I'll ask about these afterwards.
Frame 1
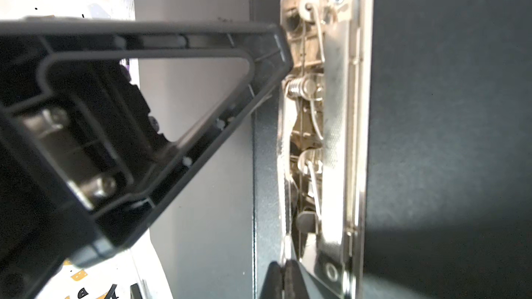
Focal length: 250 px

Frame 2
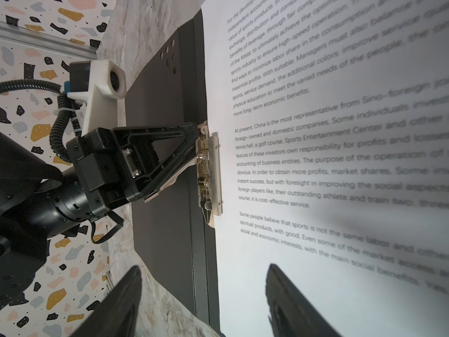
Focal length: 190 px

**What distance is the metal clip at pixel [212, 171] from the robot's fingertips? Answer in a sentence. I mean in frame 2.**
The distance from the fingertips to the metal clip at pixel [212, 171] is 98 mm.

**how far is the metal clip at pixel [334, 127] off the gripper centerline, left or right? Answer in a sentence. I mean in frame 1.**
The left/right displacement of the metal clip at pixel [334, 127] relative to the tool tip is 18 mm to the right.

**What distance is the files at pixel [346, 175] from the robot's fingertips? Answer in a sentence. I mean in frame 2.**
Measured from the fingertips, the files at pixel [346, 175] is 89 mm away.

